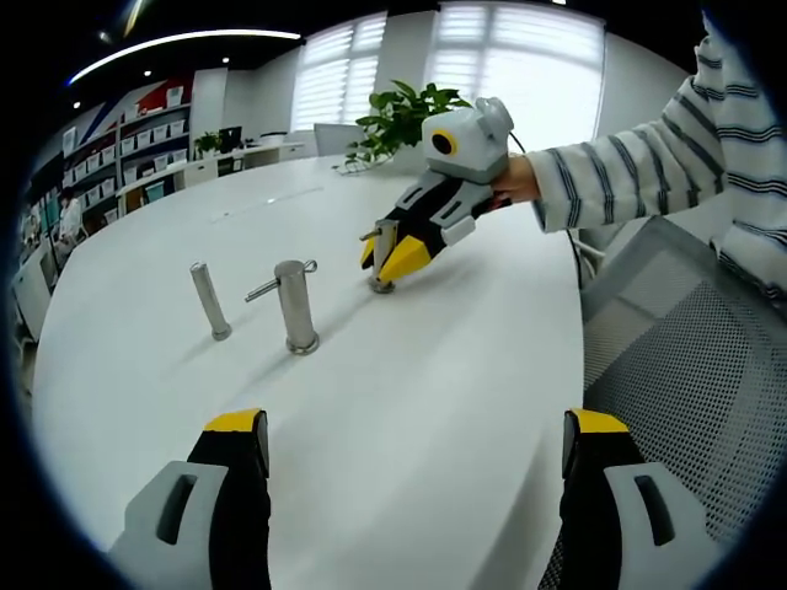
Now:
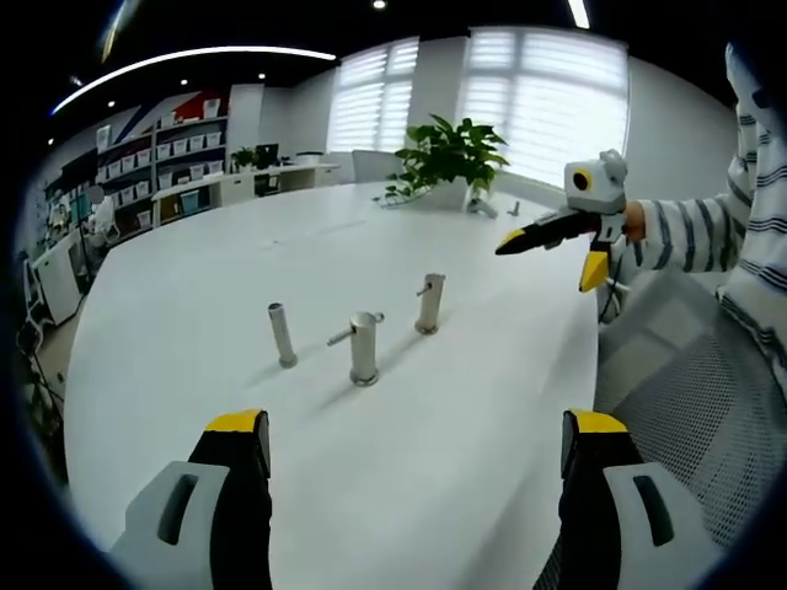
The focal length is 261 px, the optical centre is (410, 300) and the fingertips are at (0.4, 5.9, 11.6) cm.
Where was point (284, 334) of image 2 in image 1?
[212, 300]
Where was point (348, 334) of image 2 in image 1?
[273, 287]
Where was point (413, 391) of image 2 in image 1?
[362, 358]
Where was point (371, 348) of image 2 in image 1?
[303, 304]
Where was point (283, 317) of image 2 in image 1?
[208, 280]
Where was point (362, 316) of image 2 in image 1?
[288, 264]
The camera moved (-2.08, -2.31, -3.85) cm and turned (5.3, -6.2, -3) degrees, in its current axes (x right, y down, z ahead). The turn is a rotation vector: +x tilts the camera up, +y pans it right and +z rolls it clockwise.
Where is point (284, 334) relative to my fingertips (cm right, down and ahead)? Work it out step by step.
In image 1: (212, 300)
Lens distortion: too large to triangulate
Depth by eye ≈ 20.1 cm
Right of the camera ≈ -10.7 cm
Down from the camera ≈ 2.9 cm
Offset = (right, down, depth) − fingertips = (-10.7, 2.9, 20.1) − (0.4, 5.9, 11.6) = (-11.1, -3.0, 8.5) cm
Between the fingers? no
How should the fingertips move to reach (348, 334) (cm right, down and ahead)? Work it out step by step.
In image 1: (273, 287)
Lens distortion: too large to triangulate
Depth by eye ≈ 18.3 cm
Right of the camera ≈ -4.5 cm
Down from the camera ≈ 2.5 cm
Offset = (right, down, depth) − fingertips = (-4.5, 2.5, 18.3) − (0.4, 5.9, 11.6) = (-4.9, -3.4, 6.7) cm
Between the fingers? no
